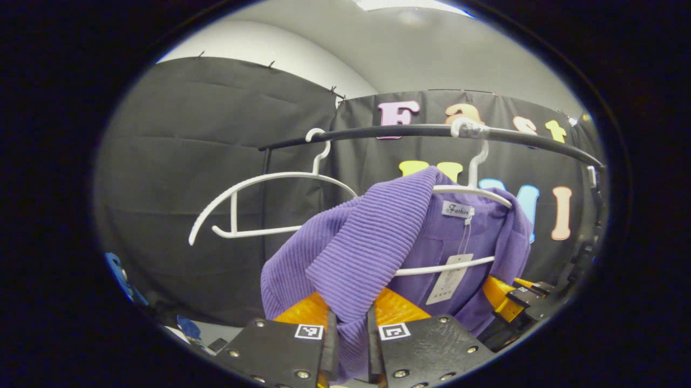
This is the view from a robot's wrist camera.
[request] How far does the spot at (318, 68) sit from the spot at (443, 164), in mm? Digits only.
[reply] 1812
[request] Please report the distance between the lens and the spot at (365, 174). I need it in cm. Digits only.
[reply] 100.3
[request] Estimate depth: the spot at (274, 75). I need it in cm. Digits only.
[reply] 84.7
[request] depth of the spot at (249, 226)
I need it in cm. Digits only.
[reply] 81.0
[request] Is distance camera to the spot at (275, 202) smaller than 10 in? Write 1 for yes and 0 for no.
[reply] 0
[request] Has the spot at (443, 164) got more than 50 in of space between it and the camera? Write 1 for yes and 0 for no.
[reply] 0
